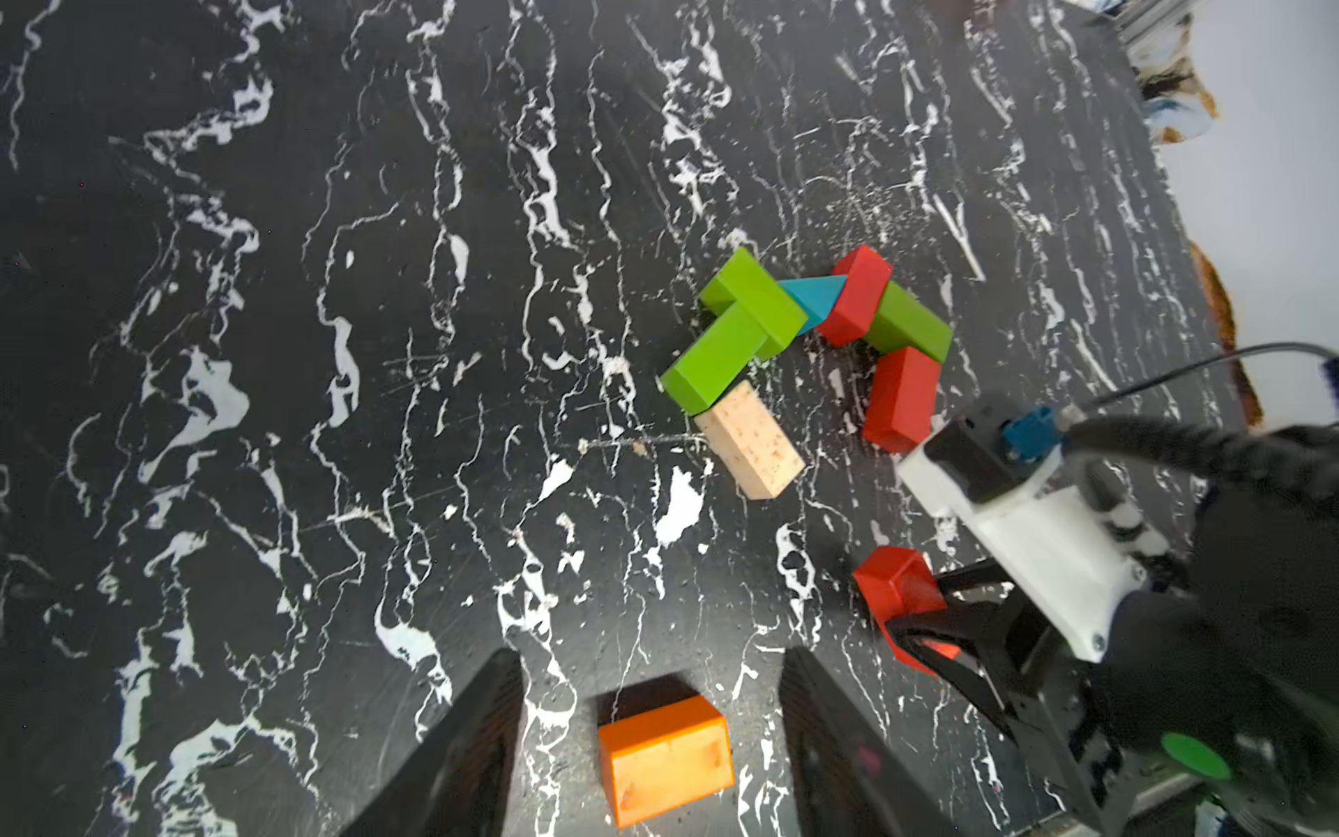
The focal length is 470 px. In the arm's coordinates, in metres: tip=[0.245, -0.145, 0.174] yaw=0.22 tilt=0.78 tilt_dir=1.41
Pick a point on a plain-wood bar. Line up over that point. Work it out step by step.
Plain-wood bar: at (750, 438)
Spot straight below the gripper: (550, 590)
Gap right in the picture ≈ 0.103 m
Gap up in the picture ≈ 0.074 m
Picture right, in the arm's axes = (cos(yaw), sin(yaw)) = (cos(0.22), sin(0.22)) = (0.976, 0.218)
Picture up, in the arm's axes = (-sin(yaw), cos(yaw)) = (-0.218, 0.976)
Move = gap right × picture right + gap up × picture up = 0.103 × (0.976, 0.218) + 0.074 × (-0.218, 0.976) = (0.084, 0.095) m
New position = tip + move = (0.245, -0.145) + (0.084, 0.095) = (0.329, -0.050) m
Length of the move = √(0.084² + 0.095²) = 0.127 m
Already lined up (within 0.02 m)? 0.127 ≥ 0.02, so no
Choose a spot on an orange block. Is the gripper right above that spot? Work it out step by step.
Orange block: at (662, 759)
Spot straight below the gripper: (550, 590)
Gap right in the picture ≈ 0.049 m
Gap up in the picture ≈ -0.068 m
Picture right, in the arm's axes = (cos(yaw), sin(yaw)) = (cos(0.22), sin(0.22)) = (0.976, 0.218)
Picture up, in the arm's axes = (-sin(yaw), cos(yaw)) = (-0.218, 0.976)
Move = gap right × picture right + gap up × picture up = 0.049 × (0.976, 0.218) + (-0.068) × (-0.218, 0.976) = (0.063, -0.056) m
New position = tip + move = (0.245, -0.145) + (0.063, -0.056) = (0.308, -0.201) m
Length of the move = √(0.063² + (-0.056)²) = 0.084 m
Lined up (within 0.02 m)? 0.084 ≥ 0.02, so no
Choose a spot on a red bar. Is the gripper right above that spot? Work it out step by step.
Red bar: at (858, 293)
Spot straight below the gripper: (550, 590)
Gap right in the picture ≈ 0.186 m
Gap up in the picture ≈ 0.168 m
Picture right, in the arm's axes = (cos(yaw), sin(yaw)) = (cos(0.22), sin(0.22)) = (0.976, 0.218)
Picture up, in the arm's axes = (-sin(yaw), cos(yaw)) = (-0.218, 0.976)
Move = gap right × picture right + gap up × picture up = 0.186 × (0.976, 0.218) + 0.168 × (-0.218, 0.976) = (0.145, 0.205) m
New position = tip + move = (0.245, -0.145) + (0.145, 0.205) = (0.390, 0.060) m
Length of the move = √(0.145² + 0.205²) = 0.251 m
Lined up (within 0.02 m)? 0.251 ≥ 0.02, so no
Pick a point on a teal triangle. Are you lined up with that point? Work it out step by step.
Teal triangle: at (815, 302)
Spot straight below the gripper: (550, 590)
Gap right in the picture ≈ 0.152 m
Gap up in the picture ≈ 0.158 m
Picture right, in the arm's axes = (cos(yaw), sin(yaw)) = (cos(0.22), sin(0.22)) = (0.976, 0.218)
Picture up, in the arm's axes = (-sin(yaw), cos(yaw)) = (-0.218, 0.976)
Move = gap right × picture right + gap up × picture up = 0.152 × (0.976, 0.218) + 0.158 × (-0.218, 0.976) = (0.114, 0.187) m
New position = tip + move = (0.245, -0.145) + (0.114, 0.187) = (0.359, 0.042) m
Length of the move = √(0.114² + 0.187²) = 0.219 m
Lined up (within 0.02 m)? 0.219 ≥ 0.02, so no
